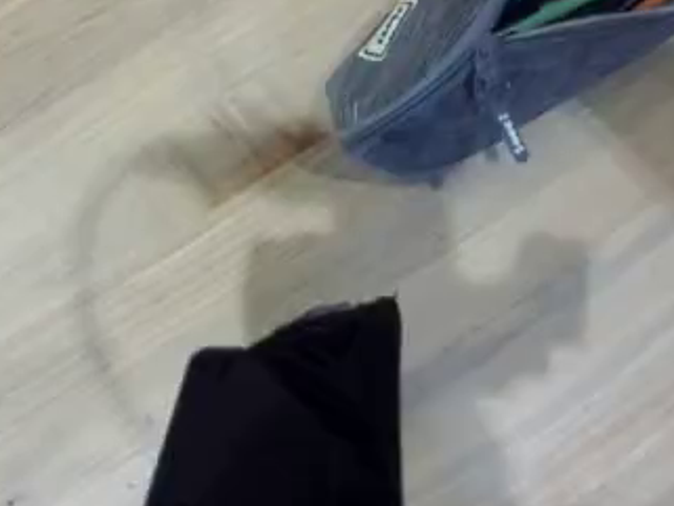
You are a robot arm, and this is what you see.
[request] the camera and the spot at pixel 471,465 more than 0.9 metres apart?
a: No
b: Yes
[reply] a: No
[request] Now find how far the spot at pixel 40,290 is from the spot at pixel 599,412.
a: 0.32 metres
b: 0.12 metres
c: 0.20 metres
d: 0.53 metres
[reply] a: 0.32 metres
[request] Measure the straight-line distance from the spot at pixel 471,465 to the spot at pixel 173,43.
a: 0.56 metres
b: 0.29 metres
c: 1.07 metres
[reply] b: 0.29 metres
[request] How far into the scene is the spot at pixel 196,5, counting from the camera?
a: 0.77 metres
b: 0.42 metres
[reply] b: 0.42 metres
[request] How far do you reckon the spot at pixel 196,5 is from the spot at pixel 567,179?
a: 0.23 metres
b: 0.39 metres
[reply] a: 0.23 metres
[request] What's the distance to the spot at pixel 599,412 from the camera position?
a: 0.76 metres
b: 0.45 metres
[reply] b: 0.45 metres
